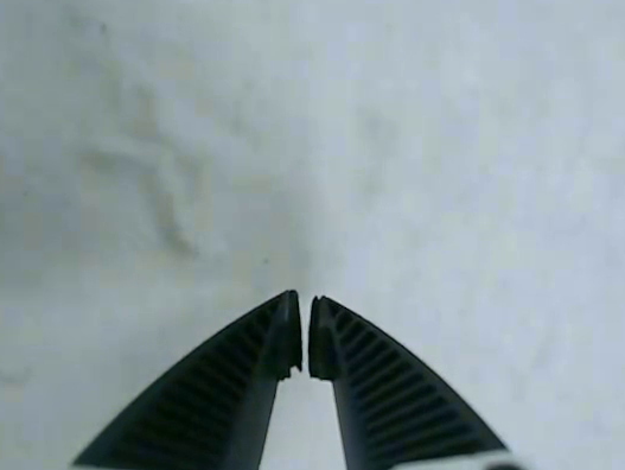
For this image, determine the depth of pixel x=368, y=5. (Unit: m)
0.132
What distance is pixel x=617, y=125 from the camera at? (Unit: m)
0.142
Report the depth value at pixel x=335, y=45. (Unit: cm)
13.5
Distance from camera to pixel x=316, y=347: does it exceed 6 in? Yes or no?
No.
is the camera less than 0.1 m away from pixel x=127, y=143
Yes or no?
No.
